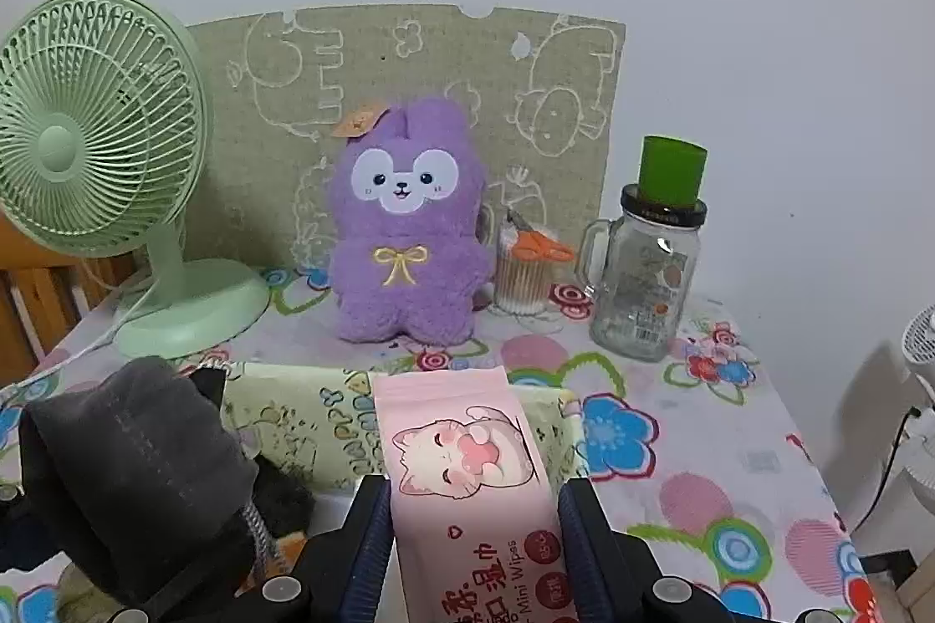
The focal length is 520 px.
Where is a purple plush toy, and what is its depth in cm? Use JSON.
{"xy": [407, 183], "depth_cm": 40.8}
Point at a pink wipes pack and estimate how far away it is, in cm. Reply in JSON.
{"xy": [472, 497], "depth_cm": 11.8}
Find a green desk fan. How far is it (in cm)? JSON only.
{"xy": [92, 108], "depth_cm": 24.1}
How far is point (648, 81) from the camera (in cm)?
42.6
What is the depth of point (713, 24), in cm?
38.3
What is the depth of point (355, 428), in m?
0.256
